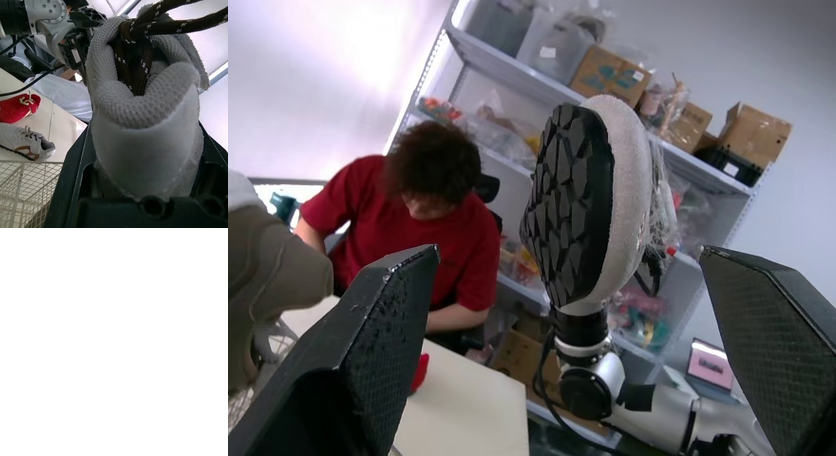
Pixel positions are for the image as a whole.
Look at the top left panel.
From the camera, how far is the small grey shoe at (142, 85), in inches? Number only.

2.7

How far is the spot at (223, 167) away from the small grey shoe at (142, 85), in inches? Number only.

1.6

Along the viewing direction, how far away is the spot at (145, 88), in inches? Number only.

2.7

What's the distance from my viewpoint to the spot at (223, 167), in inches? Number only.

2.5

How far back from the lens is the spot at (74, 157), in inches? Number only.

2.7

